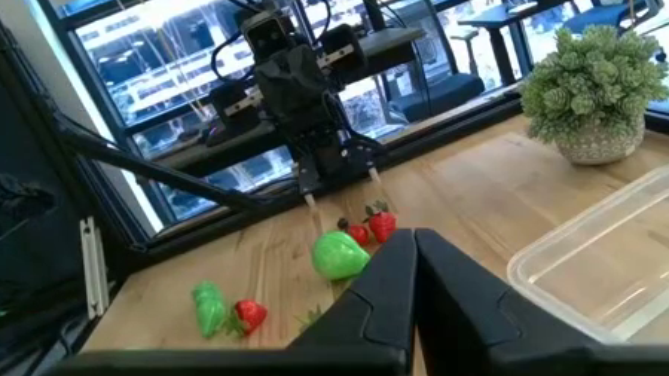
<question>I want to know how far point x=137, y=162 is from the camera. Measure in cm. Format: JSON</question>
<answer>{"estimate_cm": 73.0}</answer>
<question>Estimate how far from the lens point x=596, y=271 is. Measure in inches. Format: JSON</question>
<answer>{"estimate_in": 14.2}</answer>
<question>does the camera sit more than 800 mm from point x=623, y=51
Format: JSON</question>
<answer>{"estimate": false}</answer>
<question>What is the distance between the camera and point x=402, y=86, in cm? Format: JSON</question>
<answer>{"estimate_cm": 262.1}</answer>
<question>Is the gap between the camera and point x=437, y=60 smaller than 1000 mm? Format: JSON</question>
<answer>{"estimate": false}</answer>
